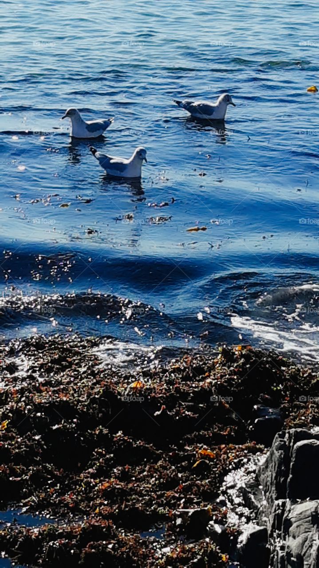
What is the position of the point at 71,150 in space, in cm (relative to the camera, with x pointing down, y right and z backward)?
(-254, -167, -1548)

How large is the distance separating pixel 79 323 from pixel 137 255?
6.83 feet

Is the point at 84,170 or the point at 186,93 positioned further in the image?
the point at 186,93

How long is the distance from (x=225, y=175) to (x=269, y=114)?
14.0 feet

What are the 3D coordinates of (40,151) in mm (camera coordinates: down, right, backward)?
(-2469, -2224, -15250)

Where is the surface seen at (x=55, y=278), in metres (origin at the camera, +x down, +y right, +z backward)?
(-0.07, -1.33, -10.42)

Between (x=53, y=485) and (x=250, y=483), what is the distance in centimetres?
151

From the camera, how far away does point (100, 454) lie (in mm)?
6625

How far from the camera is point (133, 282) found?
1050 cm

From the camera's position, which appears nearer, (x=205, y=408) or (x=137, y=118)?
(x=205, y=408)

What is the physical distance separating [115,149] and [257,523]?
10843 millimetres

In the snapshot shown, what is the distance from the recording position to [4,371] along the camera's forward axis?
802cm

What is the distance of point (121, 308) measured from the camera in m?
9.68

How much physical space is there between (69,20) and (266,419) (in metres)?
23.3

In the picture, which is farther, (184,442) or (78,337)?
(78,337)

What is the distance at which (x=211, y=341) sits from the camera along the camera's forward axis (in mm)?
9016

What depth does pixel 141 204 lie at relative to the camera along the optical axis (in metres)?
12.9

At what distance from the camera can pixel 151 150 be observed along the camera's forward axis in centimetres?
1535

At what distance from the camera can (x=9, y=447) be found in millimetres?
6602

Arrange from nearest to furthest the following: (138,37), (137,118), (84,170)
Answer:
(84,170), (137,118), (138,37)

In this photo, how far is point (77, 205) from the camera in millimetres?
12750

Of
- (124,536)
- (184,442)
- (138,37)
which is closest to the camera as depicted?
(124,536)

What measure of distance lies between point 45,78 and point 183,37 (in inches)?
254
